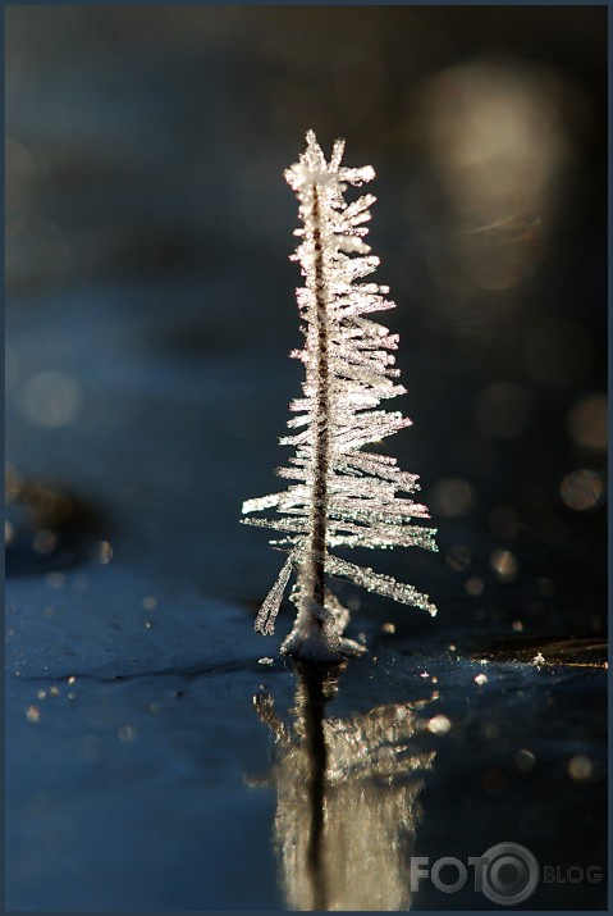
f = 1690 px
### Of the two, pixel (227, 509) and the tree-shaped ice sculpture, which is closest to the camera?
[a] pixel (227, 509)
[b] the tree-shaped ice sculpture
b

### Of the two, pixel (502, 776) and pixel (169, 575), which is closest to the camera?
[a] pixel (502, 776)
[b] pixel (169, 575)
a

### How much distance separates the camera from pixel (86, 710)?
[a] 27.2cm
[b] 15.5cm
b

